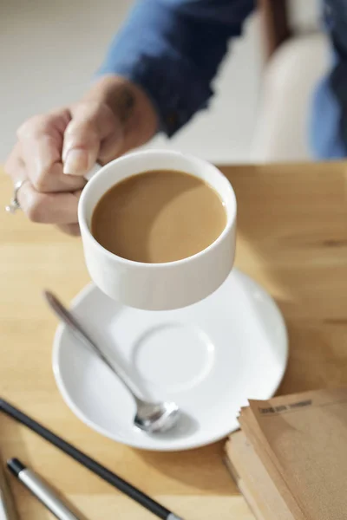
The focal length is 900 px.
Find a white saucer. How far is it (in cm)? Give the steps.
Position in the image: (174, 361)
Endpoints: (56, 380), (287, 344)
Apparent span = √((287 - 56)² + (380 - 344)²) = 234 px
Physical span ≈ 14.0 cm
Distance = focal length · physical span / apparent span = 900 · 14.0 / 234 = 53.8 cm
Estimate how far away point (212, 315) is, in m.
0.565
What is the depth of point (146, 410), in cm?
51.5
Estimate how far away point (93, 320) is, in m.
0.564
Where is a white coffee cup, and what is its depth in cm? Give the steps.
Position in the image: (158, 275)
Endpoints: (139, 152), (172, 308)
Apparent span = √((172 - 139)² + (308 - 152)²) = 159 px
Physical span ≈ 8.2 cm
Distance = focal length · physical span / apparent span = 900 · 8.2 / 159 = 46.4 cm
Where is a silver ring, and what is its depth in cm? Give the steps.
Position in the image: (15, 198)
Endpoints: (10, 212), (23, 178)
Apparent span = √((23 - 10)² + (212 - 178)²) = 36 px
Physical span ≈ 2.2 cm
Distance = focal length · physical span / apparent span = 900 · 2.2 / 36 = 55.0 cm
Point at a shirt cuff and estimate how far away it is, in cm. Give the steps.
Position in the image: (164, 87)
Endpoints: (118, 58), (199, 109)
Apparent span = √((199 - 118)² + (109 - 58)²) = 96 px
Physical span ≈ 7.0 cm
Distance = focal length · physical span / apparent span = 900 · 7.0 / 96 = 65.6 cm
